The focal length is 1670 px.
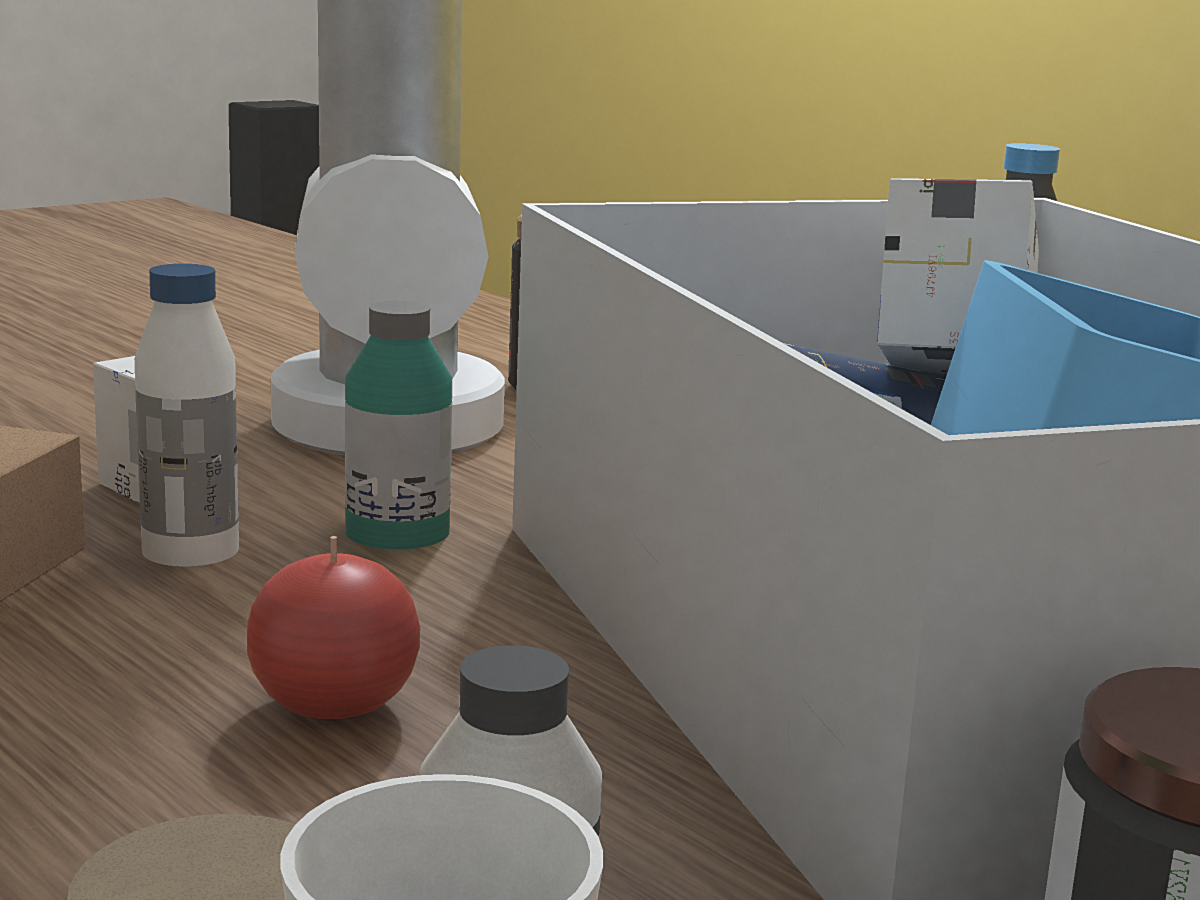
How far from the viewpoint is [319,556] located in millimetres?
655

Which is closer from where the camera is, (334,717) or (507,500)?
(334,717)

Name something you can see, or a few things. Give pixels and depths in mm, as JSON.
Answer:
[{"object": "box", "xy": [946, 260], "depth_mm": 726}]

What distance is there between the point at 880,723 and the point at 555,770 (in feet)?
0.36

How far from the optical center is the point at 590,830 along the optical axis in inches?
15.27

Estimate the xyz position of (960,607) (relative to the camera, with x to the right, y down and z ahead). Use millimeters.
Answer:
(104, 45, 480)

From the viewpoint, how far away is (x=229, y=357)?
790 millimetres

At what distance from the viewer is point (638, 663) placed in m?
0.70

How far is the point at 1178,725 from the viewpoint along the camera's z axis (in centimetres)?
44.7

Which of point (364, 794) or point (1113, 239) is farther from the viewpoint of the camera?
point (1113, 239)

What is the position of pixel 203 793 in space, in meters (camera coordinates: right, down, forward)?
(-0.141, 0.123, 0.596)

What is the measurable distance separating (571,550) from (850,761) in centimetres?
27.5

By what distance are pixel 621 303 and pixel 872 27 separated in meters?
0.80

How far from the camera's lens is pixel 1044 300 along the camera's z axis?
1.959 ft

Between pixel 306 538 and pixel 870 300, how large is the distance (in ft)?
1.06

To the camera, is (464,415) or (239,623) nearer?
(239,623)

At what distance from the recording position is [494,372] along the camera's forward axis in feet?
3.40

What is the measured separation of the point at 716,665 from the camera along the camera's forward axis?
24.50 inches
